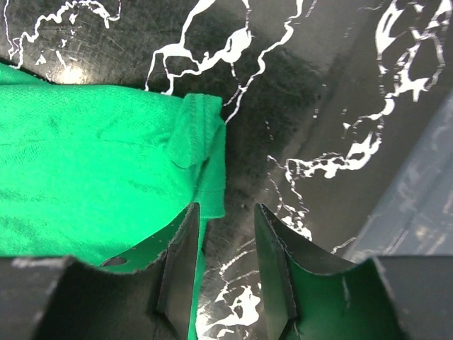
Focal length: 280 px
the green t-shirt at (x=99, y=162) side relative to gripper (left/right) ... Left
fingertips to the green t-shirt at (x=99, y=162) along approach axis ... 2.8 cm
